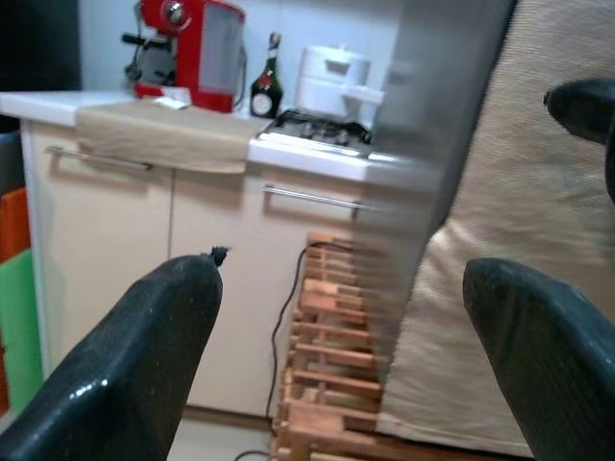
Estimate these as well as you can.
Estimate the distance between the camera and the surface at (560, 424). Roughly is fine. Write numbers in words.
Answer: seven centimetres
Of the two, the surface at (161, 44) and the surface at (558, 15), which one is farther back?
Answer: the surface at (161, 44)
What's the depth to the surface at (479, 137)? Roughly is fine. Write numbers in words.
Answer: twenty-seven centimetres
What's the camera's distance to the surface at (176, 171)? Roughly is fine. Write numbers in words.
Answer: seventy-eight centimetres
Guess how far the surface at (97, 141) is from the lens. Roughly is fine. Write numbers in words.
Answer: seventy-four centimetres
